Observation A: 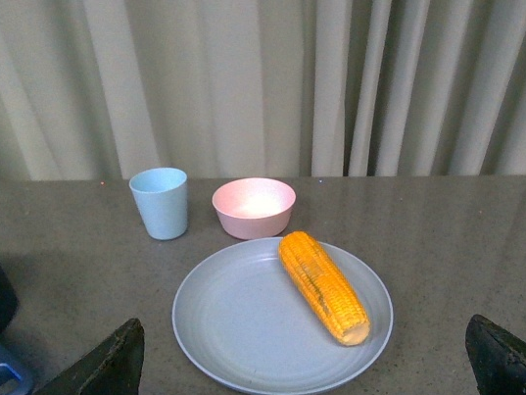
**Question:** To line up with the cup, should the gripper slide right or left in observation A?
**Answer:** Left.

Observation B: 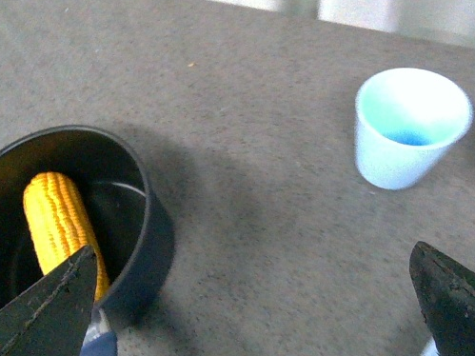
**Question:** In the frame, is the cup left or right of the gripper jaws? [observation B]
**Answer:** Right.

